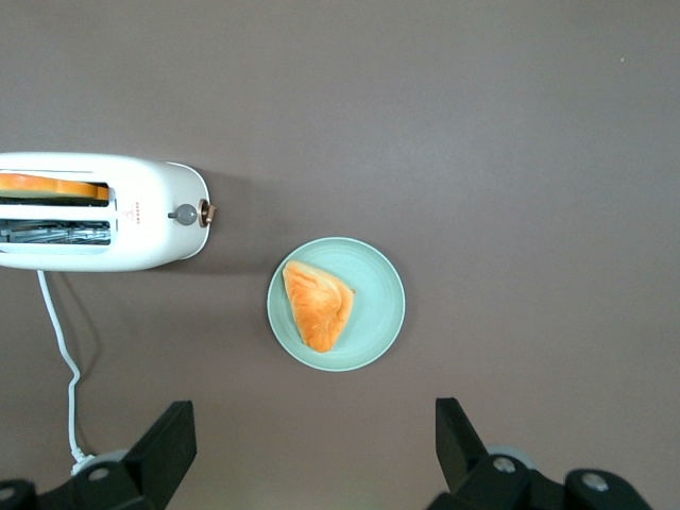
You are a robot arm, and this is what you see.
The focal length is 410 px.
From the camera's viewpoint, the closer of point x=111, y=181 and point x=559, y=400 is point x=111, y=181.
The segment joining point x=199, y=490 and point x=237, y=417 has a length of 14.1 cm.
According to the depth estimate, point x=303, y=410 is 63.5 cm from the camera.
